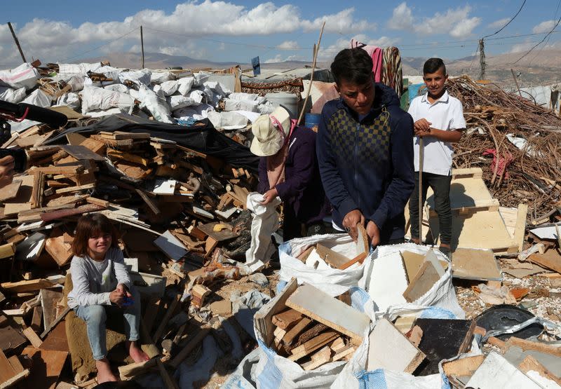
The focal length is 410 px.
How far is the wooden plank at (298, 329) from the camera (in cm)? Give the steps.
Opposite edges: (308, 318), (284, 343)
Real size: about 19.1 cm
Size in pixels = sqrt((308 - 284)^2 + (343 - 318)^2) = 35 px
Depth = focal length * real size / size in pixels = 410 * 19.1 / 35 = 223.7 cm
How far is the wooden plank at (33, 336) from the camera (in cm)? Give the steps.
Opposite edges: (25, 327), (39, 346)
Real size: about 19.8 cm
Size in pixels = sqrt((39 - 25)^2 + (346 - 327)^2) = 24 px
Depth = focal length * real size / size in pixels = 410 * 19.8 / 24 = 338.2 cm
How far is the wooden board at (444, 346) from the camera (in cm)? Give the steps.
Opposite edges: (415, 325), (475, 325)
Real size: about 30.8 cm
Size in pixels = 475 - 415 = 60 px
Depth = focal length * real size / size in pixels = 410 * 30.8 / 60 = 210.5 cm
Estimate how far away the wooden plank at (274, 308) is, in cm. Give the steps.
Opposite edges: (292, 277), (263, 344)
Real size: about 39.3 cm
Size in pixels = sqrt((292 - 263)^2 + (344 - 277)^2) = 73 px
Depth = focal length * real size / size in pixels = 410 * 39.3 / 73 = 220.7 cm
